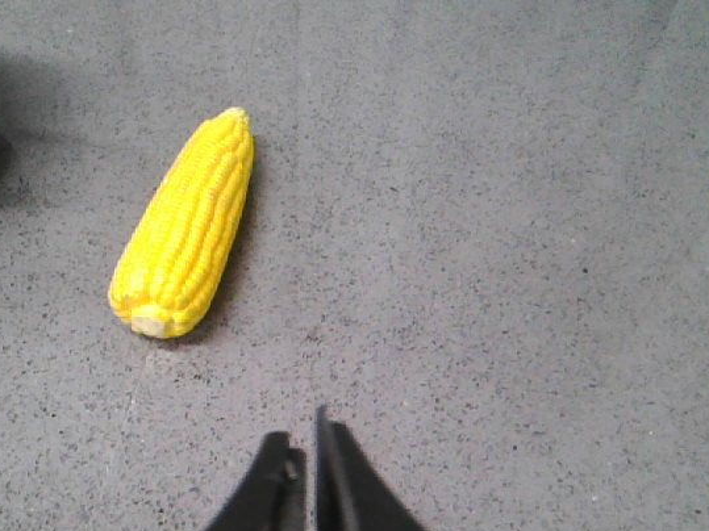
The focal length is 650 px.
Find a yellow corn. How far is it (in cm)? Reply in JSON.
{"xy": [172, 263], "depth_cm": 31.9}
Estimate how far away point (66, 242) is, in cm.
38.9
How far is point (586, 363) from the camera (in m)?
0.340
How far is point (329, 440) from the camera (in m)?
0.107
